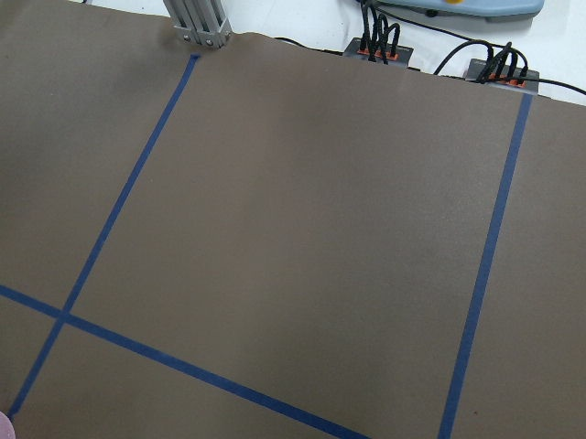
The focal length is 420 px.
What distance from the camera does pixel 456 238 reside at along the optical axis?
0.43m

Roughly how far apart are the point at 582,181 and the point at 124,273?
0.49 metres

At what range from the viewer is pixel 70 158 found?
1.711ft

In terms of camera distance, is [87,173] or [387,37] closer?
[87,173]

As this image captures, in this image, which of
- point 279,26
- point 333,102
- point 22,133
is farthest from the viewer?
point 279,26

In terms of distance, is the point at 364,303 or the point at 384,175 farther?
the point at 384,175

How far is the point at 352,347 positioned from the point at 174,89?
38.0 cm

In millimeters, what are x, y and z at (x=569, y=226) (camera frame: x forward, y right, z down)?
(419, 274, 8)

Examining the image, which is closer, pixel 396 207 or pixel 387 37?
pixel 396 207

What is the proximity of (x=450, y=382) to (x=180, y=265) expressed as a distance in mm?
290

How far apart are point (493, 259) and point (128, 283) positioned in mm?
378

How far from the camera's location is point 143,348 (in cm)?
42.8

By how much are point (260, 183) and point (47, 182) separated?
26.5 cm

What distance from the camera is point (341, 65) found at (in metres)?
0.52

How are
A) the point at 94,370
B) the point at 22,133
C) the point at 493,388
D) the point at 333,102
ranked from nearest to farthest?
the point at 493,388
the point at 94,370
the point at 333,102
the point at 22,133

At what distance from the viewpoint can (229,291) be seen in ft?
1.44

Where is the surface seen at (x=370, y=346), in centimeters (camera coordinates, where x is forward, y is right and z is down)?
(40.2, 7.3, 12.2)

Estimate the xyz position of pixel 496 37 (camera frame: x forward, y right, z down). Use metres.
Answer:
(0.625, 0.302, -0.267)

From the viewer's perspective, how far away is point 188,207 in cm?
47.8

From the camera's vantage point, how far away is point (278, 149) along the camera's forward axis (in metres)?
0.49

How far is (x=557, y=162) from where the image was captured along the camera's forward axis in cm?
44.3

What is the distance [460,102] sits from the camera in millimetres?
482

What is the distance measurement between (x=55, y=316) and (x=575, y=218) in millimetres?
548
